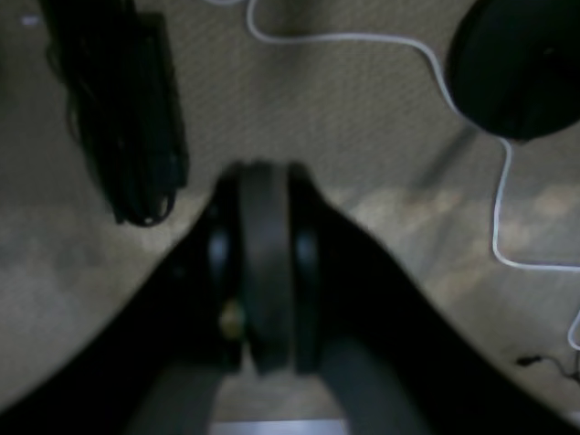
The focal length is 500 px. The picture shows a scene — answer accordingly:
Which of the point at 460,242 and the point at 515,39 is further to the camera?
the point at 460,242

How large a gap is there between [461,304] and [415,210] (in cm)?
23.6

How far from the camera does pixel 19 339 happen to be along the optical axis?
0.807 metres

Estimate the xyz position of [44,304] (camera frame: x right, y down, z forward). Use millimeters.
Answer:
(-382, 136, 767)

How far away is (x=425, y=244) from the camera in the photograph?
0.758 m

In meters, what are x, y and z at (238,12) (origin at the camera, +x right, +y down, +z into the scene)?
(-0.053, -0.211, 0.525)

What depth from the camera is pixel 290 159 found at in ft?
2.110

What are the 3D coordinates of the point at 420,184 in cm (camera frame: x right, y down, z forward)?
(17.8, -4.5, 68.9)

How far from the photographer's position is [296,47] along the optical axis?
55.6cm

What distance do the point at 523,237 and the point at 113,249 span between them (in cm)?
60.9

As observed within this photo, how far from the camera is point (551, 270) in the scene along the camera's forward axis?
81.6 cm

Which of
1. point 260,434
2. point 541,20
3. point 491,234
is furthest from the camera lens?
point 260,434

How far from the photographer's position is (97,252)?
716mm

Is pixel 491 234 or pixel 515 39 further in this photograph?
pixel 491 234

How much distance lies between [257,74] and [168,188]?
177mm

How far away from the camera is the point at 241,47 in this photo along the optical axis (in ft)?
1.794

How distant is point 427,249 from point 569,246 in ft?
0.747

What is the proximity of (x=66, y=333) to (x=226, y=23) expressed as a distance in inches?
22.34

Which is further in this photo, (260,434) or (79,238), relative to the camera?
(260,434)

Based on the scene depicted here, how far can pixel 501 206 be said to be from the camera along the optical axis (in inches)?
28.45

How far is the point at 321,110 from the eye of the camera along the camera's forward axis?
0.605 m

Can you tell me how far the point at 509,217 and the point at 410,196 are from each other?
15.9 centimetres

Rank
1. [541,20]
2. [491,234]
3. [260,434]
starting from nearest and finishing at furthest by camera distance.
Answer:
[541,20], [491,234], [260,434]
